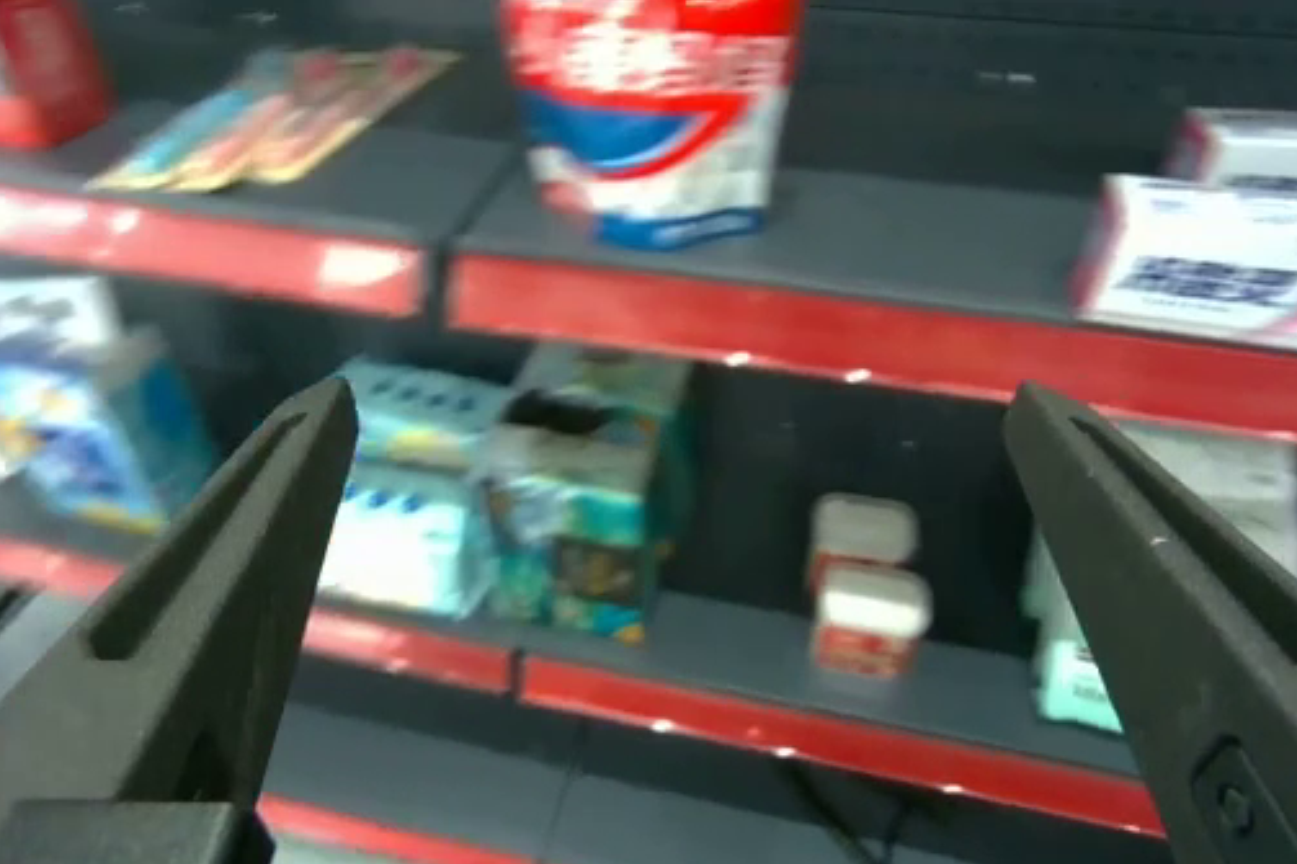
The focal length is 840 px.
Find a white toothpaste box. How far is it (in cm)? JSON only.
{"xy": [1275, 272], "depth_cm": 37.4}
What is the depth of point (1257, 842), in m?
0.08
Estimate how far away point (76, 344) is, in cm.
80.1
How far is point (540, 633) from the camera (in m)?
0.80
